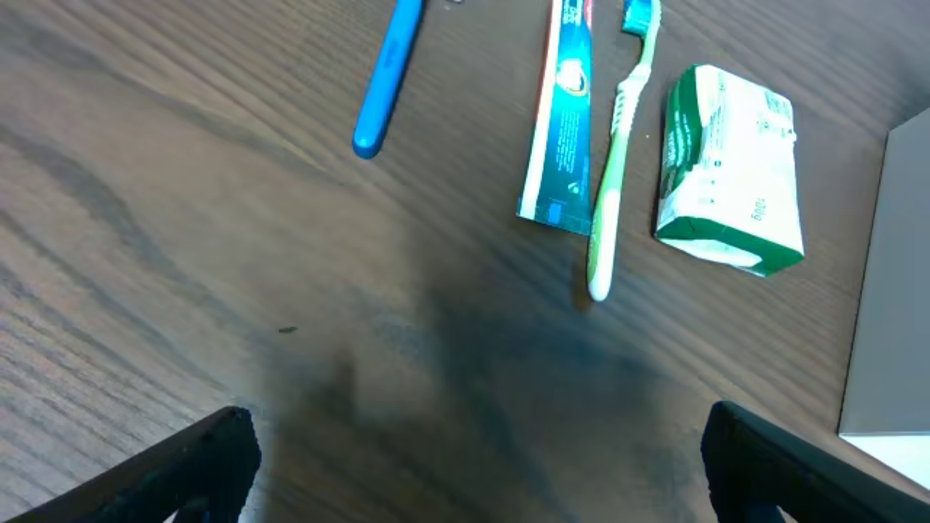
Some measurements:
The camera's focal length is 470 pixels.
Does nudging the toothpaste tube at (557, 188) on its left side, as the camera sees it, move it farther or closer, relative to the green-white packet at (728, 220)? Closer.
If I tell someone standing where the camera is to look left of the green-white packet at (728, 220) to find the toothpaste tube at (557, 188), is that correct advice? Yes.
